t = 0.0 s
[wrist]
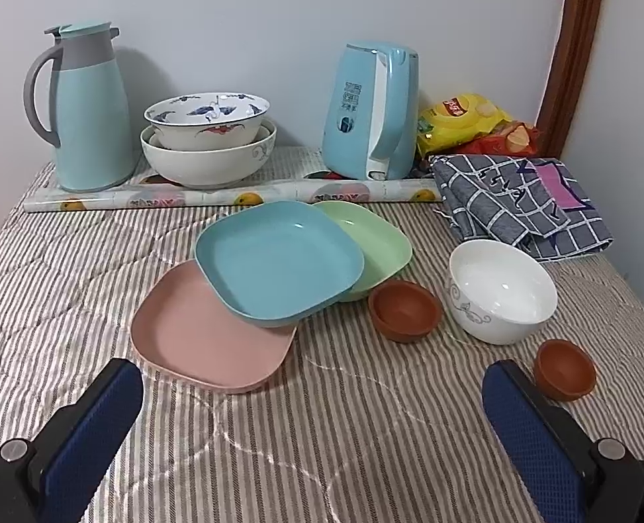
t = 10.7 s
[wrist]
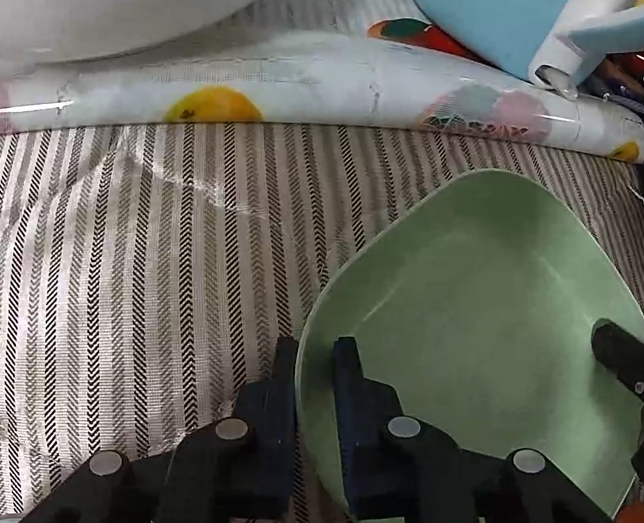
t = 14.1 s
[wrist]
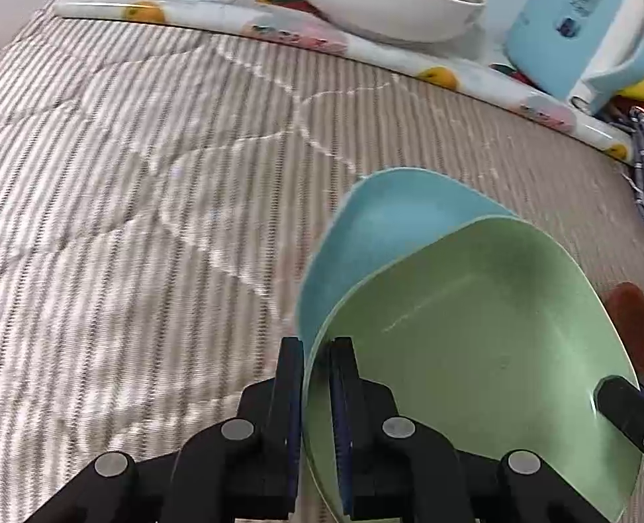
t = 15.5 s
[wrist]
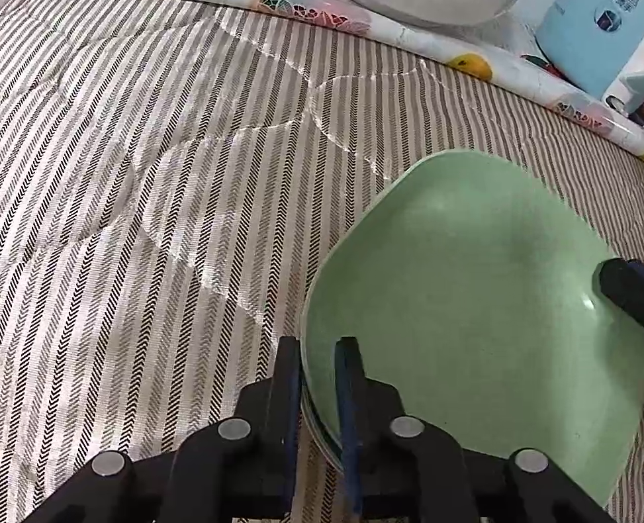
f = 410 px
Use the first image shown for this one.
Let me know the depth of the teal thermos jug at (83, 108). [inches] 17.7 inches
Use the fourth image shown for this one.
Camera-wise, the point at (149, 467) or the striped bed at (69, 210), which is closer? the point at (149, 467)
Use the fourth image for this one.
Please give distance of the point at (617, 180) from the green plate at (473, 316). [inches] 10.3 inches
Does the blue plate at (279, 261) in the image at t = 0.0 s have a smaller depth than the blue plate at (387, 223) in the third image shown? no
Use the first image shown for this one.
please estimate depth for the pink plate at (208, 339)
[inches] 14.0 inches
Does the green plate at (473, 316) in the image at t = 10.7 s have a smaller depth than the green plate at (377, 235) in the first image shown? yes
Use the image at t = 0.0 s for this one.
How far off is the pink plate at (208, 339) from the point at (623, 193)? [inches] 28.8 inches
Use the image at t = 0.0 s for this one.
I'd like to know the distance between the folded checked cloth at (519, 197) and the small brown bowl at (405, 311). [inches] 11.4 inches
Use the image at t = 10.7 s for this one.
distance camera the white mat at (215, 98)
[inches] 5.4 inches
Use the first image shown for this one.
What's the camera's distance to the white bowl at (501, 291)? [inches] 16.6 inches
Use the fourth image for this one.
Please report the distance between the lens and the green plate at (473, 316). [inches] 6.3 inches
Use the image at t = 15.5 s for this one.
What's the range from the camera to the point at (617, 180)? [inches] 11.5 inches
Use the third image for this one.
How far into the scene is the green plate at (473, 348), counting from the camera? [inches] 6.1 inches
